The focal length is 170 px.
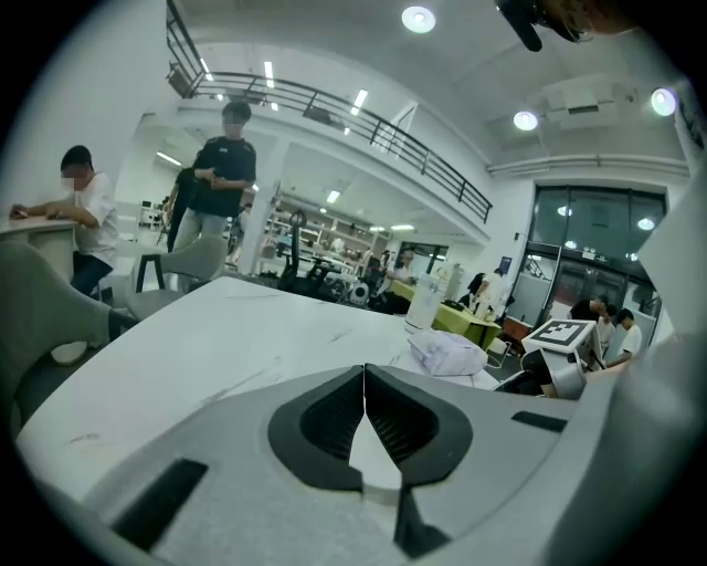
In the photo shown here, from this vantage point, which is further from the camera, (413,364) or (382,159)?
(382,159)

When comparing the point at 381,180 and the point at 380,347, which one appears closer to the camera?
the point at 380,347

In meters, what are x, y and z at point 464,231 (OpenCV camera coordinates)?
(2.692, -1.323, 3.737)

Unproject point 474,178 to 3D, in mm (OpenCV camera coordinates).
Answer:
(3230, -2933, 3652)

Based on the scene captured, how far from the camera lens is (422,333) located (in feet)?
1.158

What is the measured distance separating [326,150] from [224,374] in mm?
3157

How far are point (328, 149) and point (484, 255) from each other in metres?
4.715

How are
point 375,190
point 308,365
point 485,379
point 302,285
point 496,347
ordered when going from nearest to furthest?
1. point 308,365
2. point 485,379
3. point 302,285
4. point 496,347
5. point 375,190

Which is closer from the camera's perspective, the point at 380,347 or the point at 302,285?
the point at 380,347

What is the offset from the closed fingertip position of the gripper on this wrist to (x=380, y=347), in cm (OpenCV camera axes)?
(3.9, 8.3, 23.2)

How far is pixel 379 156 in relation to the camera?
2486mm

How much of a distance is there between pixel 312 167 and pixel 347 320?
11.932 ft

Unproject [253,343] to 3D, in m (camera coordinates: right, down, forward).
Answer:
(-0.159, 0.091, 0.221)

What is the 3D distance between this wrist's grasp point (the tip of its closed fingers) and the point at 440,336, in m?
0.270

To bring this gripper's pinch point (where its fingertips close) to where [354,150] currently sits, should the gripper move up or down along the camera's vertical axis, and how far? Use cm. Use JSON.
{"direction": "up", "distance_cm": 232.2}

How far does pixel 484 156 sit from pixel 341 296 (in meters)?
5.542

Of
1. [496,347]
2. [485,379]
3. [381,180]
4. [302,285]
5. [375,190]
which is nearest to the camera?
[485,379]

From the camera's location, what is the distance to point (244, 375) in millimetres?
163

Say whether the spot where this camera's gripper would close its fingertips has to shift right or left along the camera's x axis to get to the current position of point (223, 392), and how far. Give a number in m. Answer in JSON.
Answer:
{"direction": "left", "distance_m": 0.149}

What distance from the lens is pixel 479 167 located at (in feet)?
11.996

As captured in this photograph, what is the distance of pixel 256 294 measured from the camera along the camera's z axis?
383mm

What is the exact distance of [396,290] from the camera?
79.15 inches

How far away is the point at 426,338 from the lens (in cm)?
32.8

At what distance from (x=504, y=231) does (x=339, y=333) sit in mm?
5426

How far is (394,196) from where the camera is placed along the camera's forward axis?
3.336 meters

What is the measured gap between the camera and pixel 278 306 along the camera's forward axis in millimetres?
369

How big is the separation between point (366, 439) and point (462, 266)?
18.660 ft
